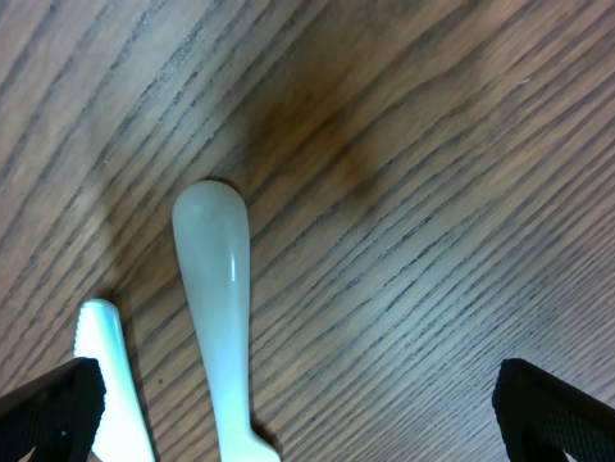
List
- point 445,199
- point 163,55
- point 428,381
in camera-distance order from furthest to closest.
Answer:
point 428,381 → point 445,199 → point 163,55

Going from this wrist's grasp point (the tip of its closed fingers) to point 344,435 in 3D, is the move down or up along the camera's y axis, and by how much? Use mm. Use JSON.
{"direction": "down", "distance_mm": 46}

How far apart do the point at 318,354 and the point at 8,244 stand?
4.24 inches

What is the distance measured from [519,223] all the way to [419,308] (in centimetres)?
4.3

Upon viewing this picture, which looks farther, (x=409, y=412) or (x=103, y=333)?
(x=409, y=412)

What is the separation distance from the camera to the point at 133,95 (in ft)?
0.373

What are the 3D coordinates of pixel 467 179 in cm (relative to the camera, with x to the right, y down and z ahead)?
(5.0, -1.6, 13.1)

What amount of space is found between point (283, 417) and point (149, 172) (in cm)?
10.3

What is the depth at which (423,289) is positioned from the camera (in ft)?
0.471

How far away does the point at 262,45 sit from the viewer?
0.369 ft

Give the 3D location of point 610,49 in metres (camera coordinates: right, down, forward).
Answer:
(0.087, -0.052, 0.121)

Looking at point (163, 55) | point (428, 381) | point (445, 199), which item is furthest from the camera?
point (428, 381)

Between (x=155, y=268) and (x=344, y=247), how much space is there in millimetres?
61

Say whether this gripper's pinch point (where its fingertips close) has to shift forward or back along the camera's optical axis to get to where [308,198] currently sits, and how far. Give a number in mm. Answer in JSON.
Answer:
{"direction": "forward", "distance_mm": 34}

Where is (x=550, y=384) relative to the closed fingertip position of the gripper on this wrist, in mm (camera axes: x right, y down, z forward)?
(49, -6, -16)

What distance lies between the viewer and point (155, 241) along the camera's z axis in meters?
0.129

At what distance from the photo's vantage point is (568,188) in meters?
0.135

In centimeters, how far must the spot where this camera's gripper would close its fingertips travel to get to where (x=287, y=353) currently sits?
5.4

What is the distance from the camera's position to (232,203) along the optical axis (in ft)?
0.407

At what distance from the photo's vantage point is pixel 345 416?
161 mm

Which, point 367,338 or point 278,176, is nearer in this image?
point 278,176

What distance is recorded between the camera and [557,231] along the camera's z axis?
0.141 metres

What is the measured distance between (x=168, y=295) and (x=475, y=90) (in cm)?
11.4

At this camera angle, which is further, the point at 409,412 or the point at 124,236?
the point at 409,412

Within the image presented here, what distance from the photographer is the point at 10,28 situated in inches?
4.14

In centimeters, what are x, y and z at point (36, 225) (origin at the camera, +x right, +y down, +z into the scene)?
(-8.3, -0.2, 12.4)
